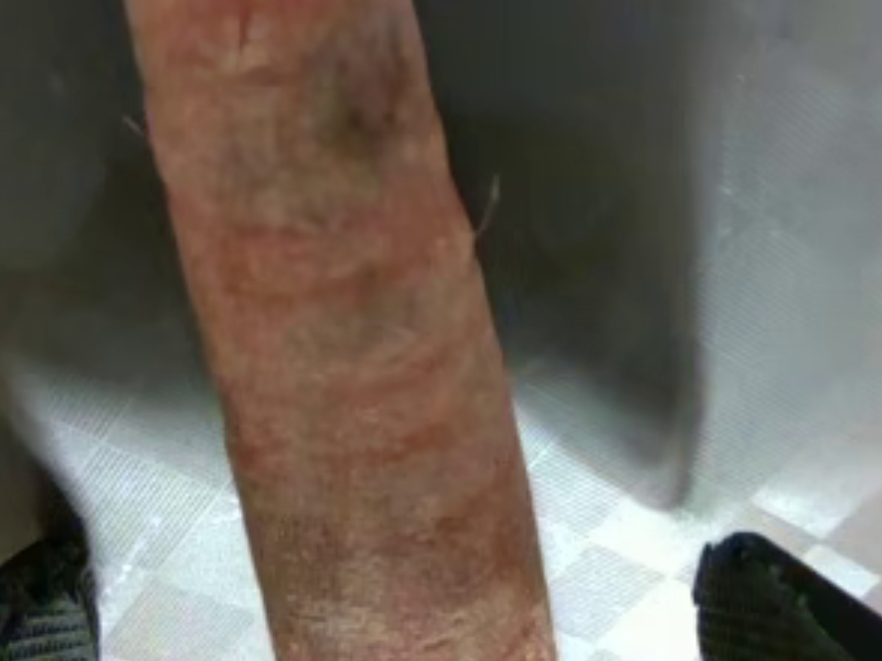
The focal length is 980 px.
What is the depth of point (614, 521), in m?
0.10
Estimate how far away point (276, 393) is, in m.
0.07
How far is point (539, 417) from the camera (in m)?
0.10
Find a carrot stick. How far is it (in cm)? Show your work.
Pixel: (327, 240)
Edge pixels: (186, 277), (463, 212)
Size in pixels = sqrt((463 - 186)^2 + (277 - 212)^2) = 285 px
True size ≈ 1.9 cm
Distance from the camera = focal length * true size / size in pixels = 980 * 1.9 / 285 = 6.5 cm
